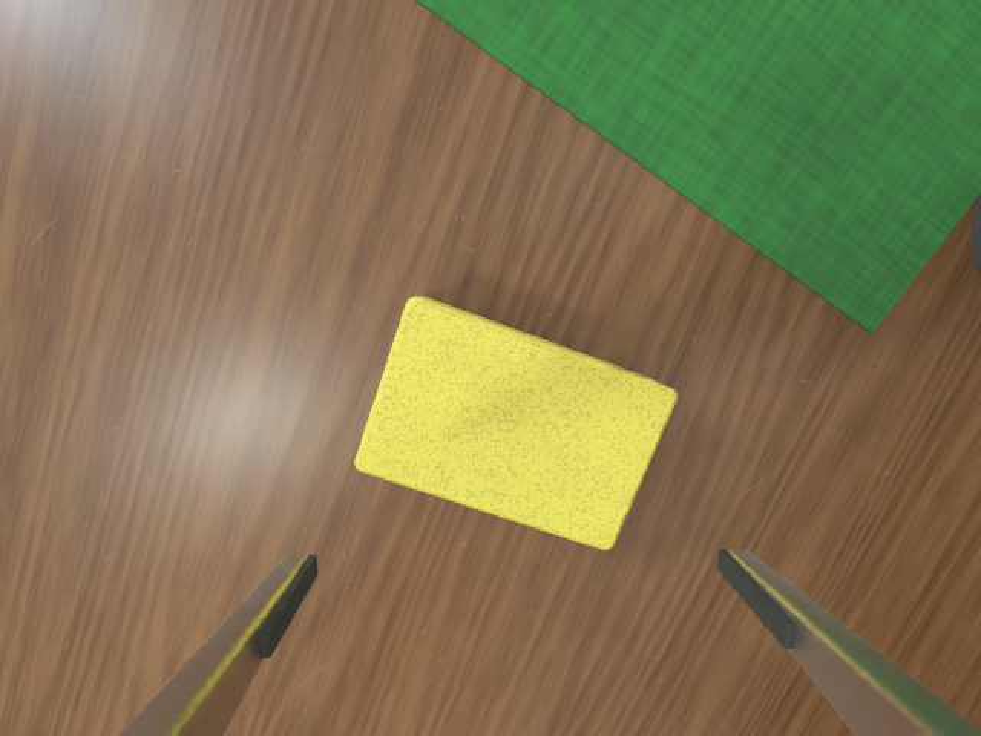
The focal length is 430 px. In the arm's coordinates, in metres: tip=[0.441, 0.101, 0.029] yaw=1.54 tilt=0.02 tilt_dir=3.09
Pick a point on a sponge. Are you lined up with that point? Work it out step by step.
Sponge: at (512, 423)
Going straight down, the gripper lands at: (506, 470)
Gap right in the image ≈ 0.002 m
Gap up in the image ≈ 0.018 m
Image right, in the arm's axes = (cos(yaw), sin(yaw)) = (cos(1.54), sin(1.54)) = (0.031, 1.000)
Image up, in the arm's axes = (-sin(yaw), cos(yaw)) = (-1.000, 0.031)
Move = gap right × image right + gap up × image up = 0.002 × (0.031, 1.000) + 0.018 × (-1.000, 0.031) = (-0.018, 0.003) m
Goal = tip + move = (0.441, 0.101) + (-0.018, 0.003) = (0.423, 0.104) m
Distance to move = √((-0.018)² + 0.003²) = 0.018 m
Lined up (within 0.02 m)? 0.018 < 0.02, so yes
